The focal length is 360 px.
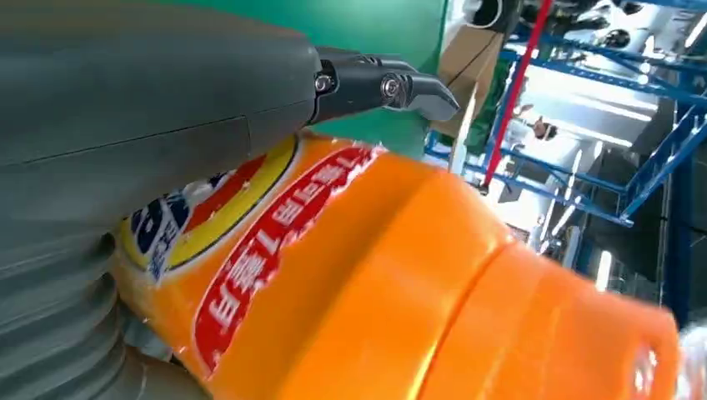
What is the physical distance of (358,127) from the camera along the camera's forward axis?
599mm

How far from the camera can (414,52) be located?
71.0 centimetres

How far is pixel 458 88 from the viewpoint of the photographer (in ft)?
2.89
